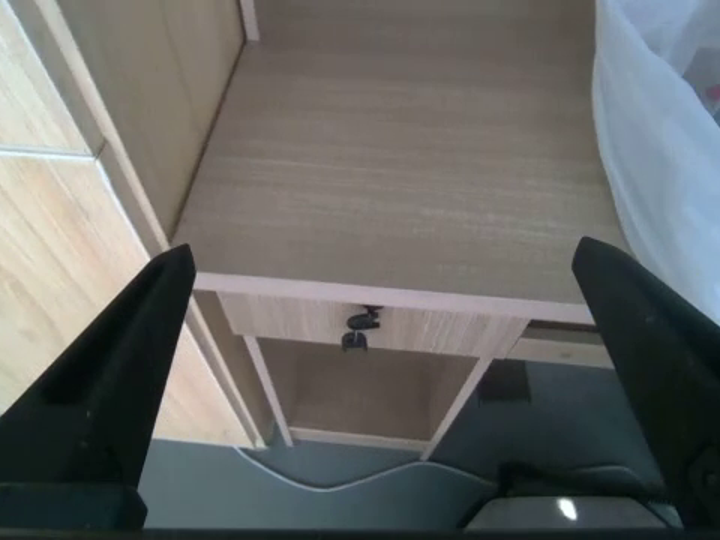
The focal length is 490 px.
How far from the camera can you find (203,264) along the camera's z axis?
1.278 feet

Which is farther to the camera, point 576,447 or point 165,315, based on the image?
point 576,447

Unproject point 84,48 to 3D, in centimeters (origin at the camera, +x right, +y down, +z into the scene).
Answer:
(-15.2, -12.2, 26.8)

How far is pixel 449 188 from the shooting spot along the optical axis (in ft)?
1.472

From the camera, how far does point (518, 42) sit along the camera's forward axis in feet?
1.918

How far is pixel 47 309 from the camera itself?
486 millimetres

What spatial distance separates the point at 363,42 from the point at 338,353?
0.573 metres

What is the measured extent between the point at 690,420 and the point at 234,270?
0.338 meters

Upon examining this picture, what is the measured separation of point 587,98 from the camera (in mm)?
531

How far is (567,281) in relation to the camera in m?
0.399

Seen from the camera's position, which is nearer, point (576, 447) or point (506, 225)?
point (506, 225)

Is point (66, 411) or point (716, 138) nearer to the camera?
point (66, 411)

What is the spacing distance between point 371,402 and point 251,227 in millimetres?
582

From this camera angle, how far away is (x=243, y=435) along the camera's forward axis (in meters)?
0.832

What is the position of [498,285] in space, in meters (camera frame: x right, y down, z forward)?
(0.104, 0.013, 0.392)

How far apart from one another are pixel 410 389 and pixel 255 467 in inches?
13.17

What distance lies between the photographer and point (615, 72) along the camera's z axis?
414 mm

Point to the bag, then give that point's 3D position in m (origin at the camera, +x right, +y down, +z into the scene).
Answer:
[696,195], at (0.218, -0.048, 0.338)
